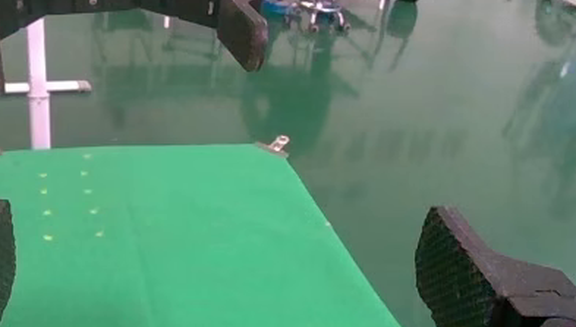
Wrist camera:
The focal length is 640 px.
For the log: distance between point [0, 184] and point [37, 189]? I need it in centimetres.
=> 7.8 cm
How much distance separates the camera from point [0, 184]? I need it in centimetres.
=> 115.7 cm
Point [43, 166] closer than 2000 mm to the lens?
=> Yes
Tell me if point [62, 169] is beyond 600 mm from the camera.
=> Yes
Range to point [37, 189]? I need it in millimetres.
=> 1151 mm
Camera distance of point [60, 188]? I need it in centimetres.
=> 115.5 cm
